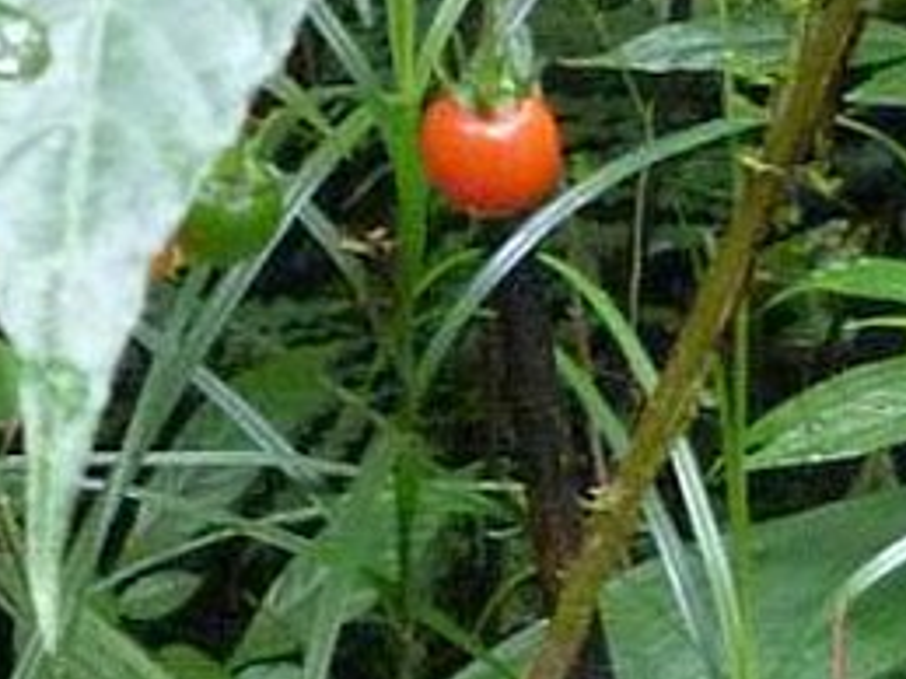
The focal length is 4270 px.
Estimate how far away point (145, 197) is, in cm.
28.6
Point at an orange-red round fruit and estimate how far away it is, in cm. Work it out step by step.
Position in the image: (491, 155)
Edges: (421, 145), (561, 162)
Size in the image = √((561 - 421)² + (162 - 145)²) = 141 px
Real size ≈ 1.4 cm
Distance from the camera = focal length × real size / size in the image = 4270 × 1.4 / 141 = 42.4 cm
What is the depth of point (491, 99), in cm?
42.1
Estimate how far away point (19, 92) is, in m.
0.290
